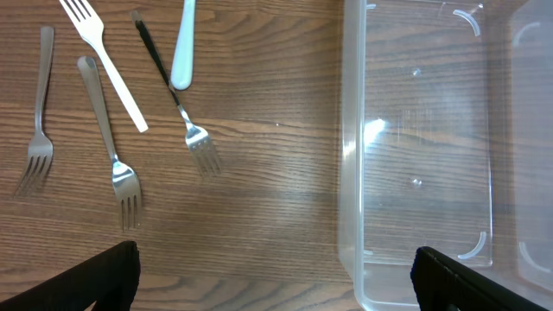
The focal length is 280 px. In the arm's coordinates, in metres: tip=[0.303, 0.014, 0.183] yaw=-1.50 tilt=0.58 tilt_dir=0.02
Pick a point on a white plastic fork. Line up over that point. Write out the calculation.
White plastic fork: at (85, 18)
Going straight down, the gripper lands at: (270, 213)
Gap right in the picture ≈ -0.202 m
Gap up in the picture ≈ 0.206 m
Picture right, in the arm's axes = (cos(yaw), sin(yaw)) = (cos(-1.50), sin(-1.50)) = (0.071, -0.997)
Picture up, in the arm's axes = (-sin(yaw), cos(yaw)) = (0.997, 0.071)
Move = gap right × picture right + gap up × picture up = -0.202 × (0.071, -0.997) + 0.206 × (0.997, 0.071) = (0.191, 0.216) m
Target = tip + move = (0.303, 0.014) + (0.191, 0.216) = (0.494, 0.230) m
Length of the move = √(0.191² + 0.216²) = 0.288 m
Already lined up (within 0.02 m)? 0.288 ≥ 0.02, so no
